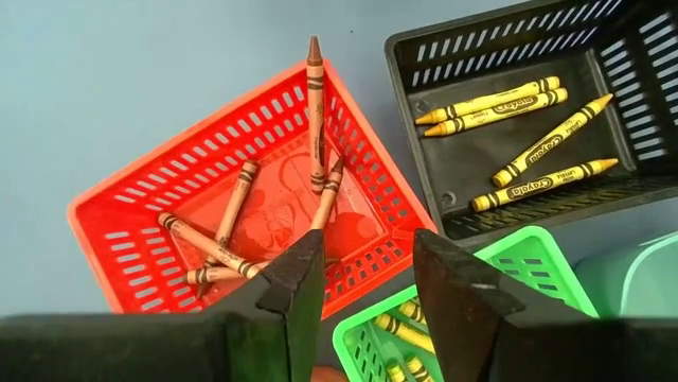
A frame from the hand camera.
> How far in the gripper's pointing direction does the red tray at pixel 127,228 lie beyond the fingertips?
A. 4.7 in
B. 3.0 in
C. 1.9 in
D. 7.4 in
B. 3.0 in
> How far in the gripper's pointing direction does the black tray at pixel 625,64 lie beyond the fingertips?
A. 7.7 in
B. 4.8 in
B. 4.8 in
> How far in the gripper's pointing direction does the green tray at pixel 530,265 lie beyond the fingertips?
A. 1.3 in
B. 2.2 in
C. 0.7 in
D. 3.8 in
B. 2.2 in
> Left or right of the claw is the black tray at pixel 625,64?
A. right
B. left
A. right
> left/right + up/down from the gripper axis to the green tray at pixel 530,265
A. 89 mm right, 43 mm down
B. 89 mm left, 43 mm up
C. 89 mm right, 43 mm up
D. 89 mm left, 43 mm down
A. 89 mm right, 43 mm down
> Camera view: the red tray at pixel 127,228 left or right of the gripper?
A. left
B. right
A. left
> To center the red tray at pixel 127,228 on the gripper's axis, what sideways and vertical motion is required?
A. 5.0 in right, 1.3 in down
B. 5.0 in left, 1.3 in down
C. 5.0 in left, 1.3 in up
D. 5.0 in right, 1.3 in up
B. 5.0 in left, 1.3 in down
